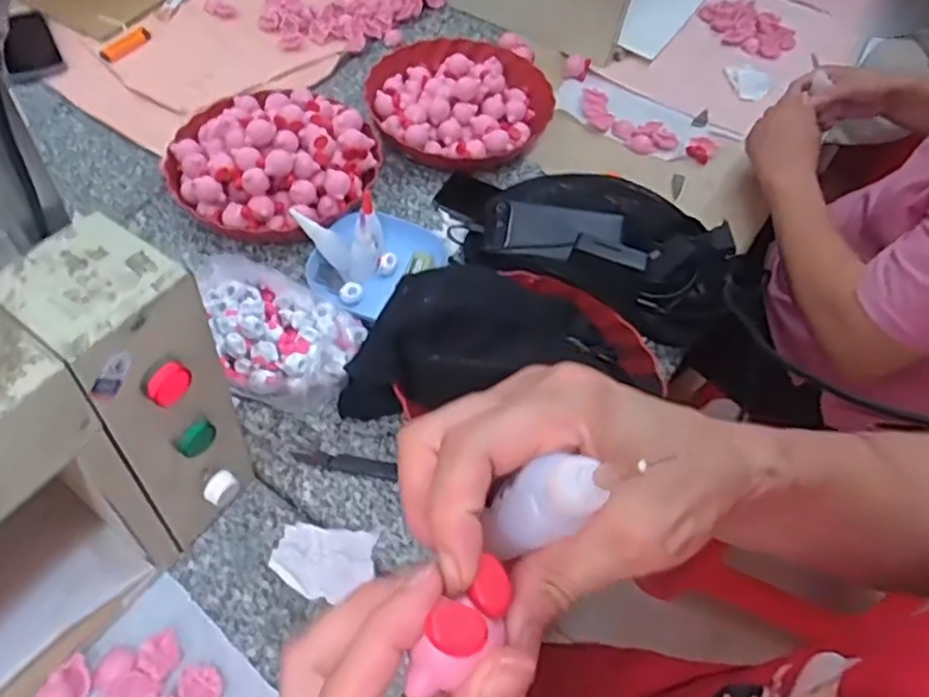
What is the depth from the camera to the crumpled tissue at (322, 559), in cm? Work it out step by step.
Edges: (267, 565), (374, 565)
Actual size across the view ≈ 8.8 cm
Size in the image = 374 − 267 = 107 px
Focal length ≈ 700 px
Depth = focal length × actual size ÷ size in the image = 700 × 8.8 ÷ 107 = 57.6 cm
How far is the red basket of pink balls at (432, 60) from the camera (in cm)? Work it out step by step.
Edges: (364, 102), (555, 102)
Actual size across the view ≈ 24.9 cm
Size in the image = 555 − 364 = 191 px
Depth = focal length × actual size ÷ size in the image = 700 × 24.9 ÷ 191 = 91.3 cm
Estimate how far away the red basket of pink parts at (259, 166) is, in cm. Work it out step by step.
Edges: (162, 160), (382, 160)
Actual size across the view ≈ 25.7 cm
Size in the image = 382 − 162 = 220 px
Depth = focal length × actual size ÷ size in the image = 700 × 25.7 ÷ 220 = 81.8 cm
